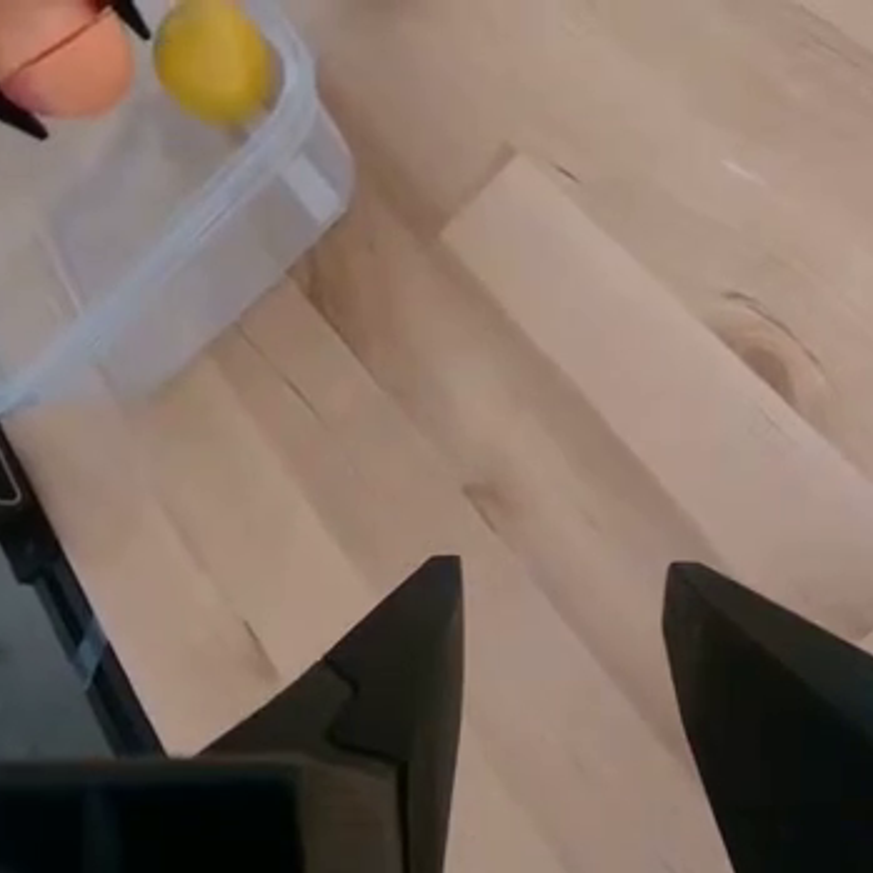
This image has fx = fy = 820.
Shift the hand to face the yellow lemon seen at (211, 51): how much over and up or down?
10.7 centimetres left and 9.2 centimetres up

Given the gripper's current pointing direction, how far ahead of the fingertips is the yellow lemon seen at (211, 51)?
23.5 centimetres

